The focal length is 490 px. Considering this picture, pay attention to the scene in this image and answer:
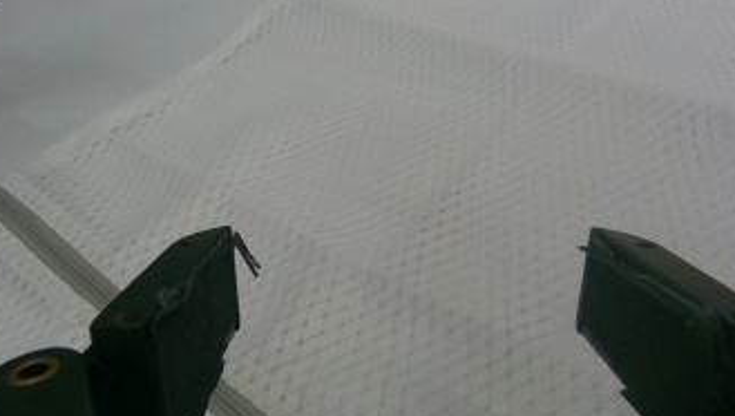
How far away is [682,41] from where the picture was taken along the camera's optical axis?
10.94 inches

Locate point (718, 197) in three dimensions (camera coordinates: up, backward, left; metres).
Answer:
(0.004, -0.205, -0.149)

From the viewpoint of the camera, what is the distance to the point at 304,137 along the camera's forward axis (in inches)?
10.24

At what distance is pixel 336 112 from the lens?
27.1 centimetres

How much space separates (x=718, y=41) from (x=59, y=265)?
361 millimetres

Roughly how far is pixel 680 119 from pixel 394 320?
0.575ft

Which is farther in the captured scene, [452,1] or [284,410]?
[452,1]

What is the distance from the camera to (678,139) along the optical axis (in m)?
0.229

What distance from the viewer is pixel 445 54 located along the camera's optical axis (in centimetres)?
29.6

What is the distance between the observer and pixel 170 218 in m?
0.230

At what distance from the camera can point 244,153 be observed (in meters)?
0.256

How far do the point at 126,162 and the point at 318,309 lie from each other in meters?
0.146

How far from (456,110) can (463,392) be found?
152 mm

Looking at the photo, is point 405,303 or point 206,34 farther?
point 206,34

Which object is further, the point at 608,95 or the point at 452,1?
the point at 452,1

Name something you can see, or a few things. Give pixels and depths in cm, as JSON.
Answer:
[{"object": "zipper", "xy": [68, 262], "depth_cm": 21.8}]

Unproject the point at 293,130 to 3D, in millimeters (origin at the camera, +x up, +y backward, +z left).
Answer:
(41, -265, 40)

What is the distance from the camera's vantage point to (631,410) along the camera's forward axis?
15.4 centimetres
